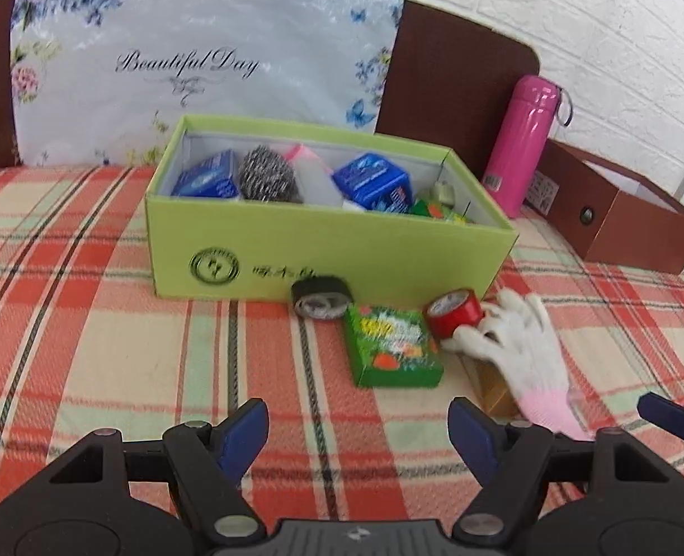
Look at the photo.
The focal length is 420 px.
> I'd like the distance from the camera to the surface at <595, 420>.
about 27.9 cm
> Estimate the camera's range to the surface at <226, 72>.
about 43.2 cm
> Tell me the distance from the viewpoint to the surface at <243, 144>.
about 38.3 cm
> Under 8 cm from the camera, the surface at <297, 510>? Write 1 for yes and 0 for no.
0
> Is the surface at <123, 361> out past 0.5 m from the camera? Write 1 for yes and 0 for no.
0
